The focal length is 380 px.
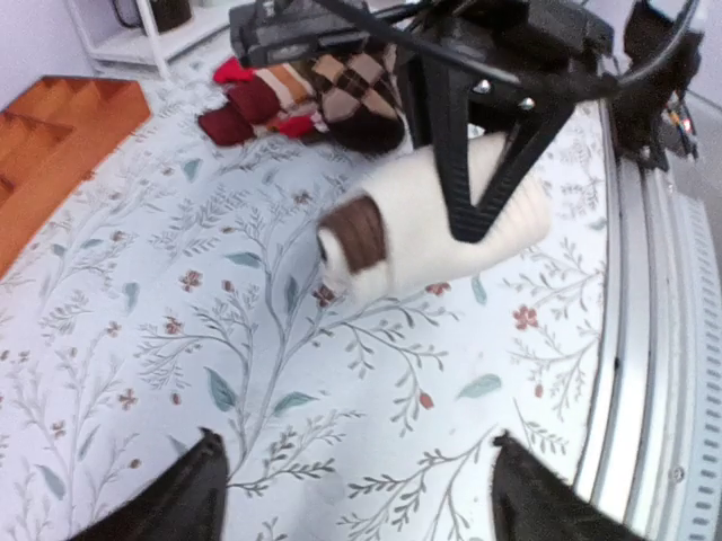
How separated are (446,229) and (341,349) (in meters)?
0.109

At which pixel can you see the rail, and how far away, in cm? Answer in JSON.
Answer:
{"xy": [654, 339], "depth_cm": 22.0}

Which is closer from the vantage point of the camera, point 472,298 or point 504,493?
point 504,493

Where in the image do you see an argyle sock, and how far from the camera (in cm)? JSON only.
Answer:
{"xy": [361, 95], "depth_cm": 31.2}

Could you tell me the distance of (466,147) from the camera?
0.462ft

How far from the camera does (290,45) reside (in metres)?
0.134

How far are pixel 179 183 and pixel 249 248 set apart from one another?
10.7cm

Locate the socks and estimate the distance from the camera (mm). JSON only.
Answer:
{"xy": [417, 225], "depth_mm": 142}

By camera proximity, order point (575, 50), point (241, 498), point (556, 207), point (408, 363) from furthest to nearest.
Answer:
1. point (556, 207)
2. point (408, 363)
3. point (241, 498)
4. point (575, 50)

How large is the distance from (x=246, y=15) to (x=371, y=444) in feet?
0.682

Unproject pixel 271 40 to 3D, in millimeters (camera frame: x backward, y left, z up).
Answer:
(-127, 33, 85)

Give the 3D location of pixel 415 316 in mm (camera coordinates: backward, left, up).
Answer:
(-236, -36, -32)

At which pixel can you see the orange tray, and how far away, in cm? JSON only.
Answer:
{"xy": [56, 148], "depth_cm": 27.7}

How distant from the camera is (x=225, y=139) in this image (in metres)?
0.331

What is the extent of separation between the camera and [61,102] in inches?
15.05

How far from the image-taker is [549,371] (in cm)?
21.2

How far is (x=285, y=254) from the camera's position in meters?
0.263

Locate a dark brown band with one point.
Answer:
(359, 231)

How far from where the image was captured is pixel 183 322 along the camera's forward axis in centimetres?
23.4

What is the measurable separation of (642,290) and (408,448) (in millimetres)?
213

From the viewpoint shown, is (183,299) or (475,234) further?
(183,299)

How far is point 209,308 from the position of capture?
241mm
